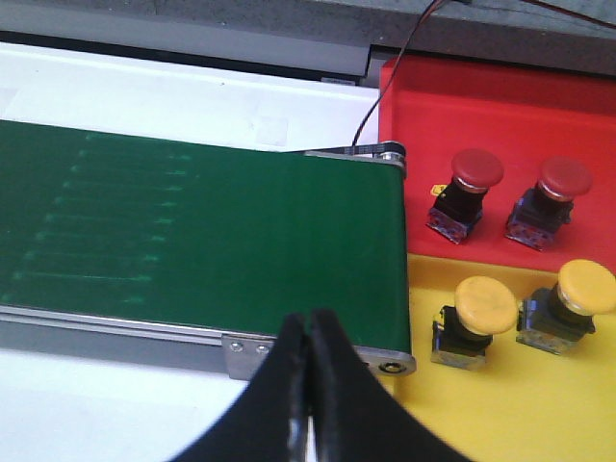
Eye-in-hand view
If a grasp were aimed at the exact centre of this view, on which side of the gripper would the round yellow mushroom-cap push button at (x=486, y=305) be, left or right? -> right
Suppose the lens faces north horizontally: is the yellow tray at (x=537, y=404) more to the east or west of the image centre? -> east
